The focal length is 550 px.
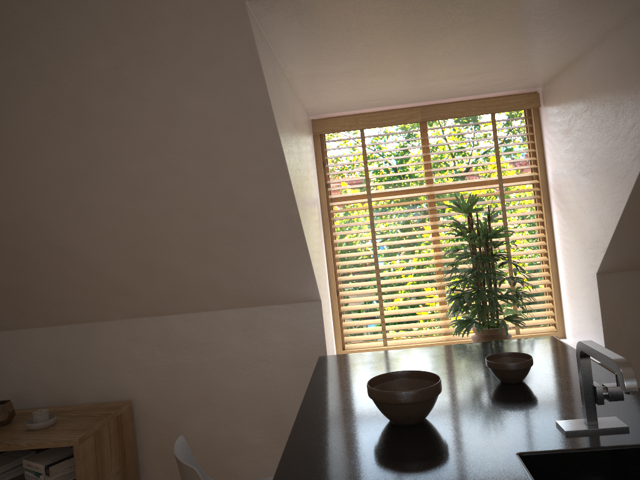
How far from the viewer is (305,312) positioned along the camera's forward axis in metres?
3.03

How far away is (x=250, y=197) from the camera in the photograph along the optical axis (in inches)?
93.7

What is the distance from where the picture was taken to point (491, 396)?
5.42 ft

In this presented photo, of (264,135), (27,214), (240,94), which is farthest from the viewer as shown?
(27,214)

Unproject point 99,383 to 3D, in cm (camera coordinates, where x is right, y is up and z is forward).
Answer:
(-124, -94, 313)

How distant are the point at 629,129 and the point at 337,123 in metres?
1.70

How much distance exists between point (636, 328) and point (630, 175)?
0.94m

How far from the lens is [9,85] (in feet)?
6.29

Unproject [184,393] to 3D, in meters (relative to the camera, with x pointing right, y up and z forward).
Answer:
(-0.75, -0.99, 3.08)

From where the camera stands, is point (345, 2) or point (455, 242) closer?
point (345, 2)

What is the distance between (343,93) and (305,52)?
0.78 metres

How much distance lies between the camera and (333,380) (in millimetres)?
2005

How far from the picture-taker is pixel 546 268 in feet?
11.3

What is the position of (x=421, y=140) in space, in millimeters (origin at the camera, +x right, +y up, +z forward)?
(668, 497, 3644)

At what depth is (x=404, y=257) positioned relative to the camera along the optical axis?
354cm

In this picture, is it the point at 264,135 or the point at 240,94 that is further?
the point at 264,135

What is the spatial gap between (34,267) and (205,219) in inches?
37.6

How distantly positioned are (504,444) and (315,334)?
5.84ft

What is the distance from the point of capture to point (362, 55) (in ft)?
7.80

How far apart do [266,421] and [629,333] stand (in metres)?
1.98

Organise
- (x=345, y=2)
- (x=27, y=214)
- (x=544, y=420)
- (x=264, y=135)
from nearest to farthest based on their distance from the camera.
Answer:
(x=544, y=420) → (x=345, y=2) → (x=264, y=135) → (x=27, y=214)

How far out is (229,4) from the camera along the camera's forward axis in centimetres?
171

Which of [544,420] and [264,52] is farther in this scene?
[264,52]
